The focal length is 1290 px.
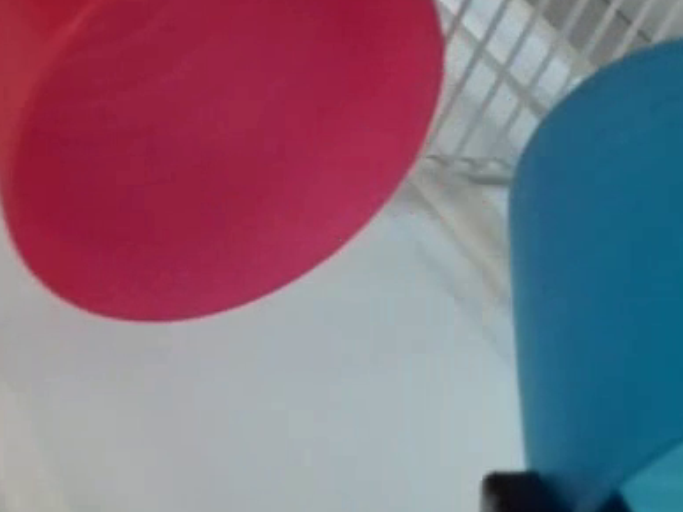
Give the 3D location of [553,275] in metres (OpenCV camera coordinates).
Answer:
(0.029, 0.003, 0.180)

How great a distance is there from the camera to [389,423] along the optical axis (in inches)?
12.91

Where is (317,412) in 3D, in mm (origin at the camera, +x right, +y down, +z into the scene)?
(-6, 40, 323)

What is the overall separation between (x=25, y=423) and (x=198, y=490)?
42 mm

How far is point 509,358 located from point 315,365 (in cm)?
6.0

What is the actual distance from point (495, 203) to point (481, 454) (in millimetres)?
119

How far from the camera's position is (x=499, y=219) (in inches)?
16.46

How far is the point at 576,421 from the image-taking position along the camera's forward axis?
6.22 inches

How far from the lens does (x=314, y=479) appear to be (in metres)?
0.304

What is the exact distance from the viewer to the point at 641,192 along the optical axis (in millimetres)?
175

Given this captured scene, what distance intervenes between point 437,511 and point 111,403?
0.082 meters

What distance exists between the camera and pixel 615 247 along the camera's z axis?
170mm

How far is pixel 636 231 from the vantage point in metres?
0.170

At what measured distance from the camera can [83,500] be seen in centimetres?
27.8

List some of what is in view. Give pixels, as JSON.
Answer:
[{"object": "pink cup", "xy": [190, 95]}]
